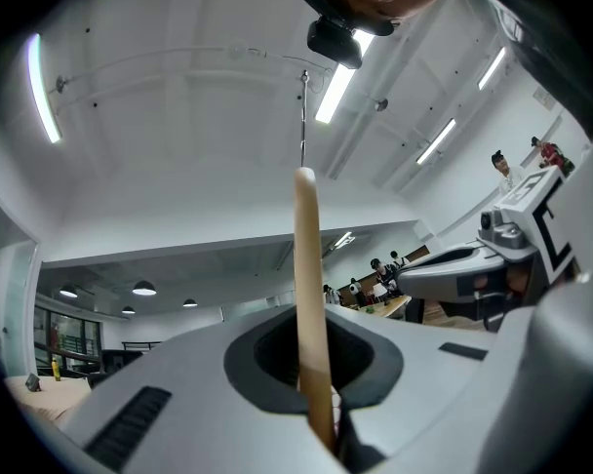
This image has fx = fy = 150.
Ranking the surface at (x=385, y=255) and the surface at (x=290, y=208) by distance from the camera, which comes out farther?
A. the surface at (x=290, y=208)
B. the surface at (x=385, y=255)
B

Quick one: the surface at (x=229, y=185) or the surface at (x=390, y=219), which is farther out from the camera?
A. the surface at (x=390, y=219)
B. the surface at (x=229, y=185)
A

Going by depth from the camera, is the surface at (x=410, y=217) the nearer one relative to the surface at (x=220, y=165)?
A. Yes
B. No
B

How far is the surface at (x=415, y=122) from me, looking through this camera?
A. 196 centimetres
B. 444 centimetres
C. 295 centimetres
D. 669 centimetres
A

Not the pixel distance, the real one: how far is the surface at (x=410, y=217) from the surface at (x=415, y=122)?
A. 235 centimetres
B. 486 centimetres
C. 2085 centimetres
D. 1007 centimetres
A

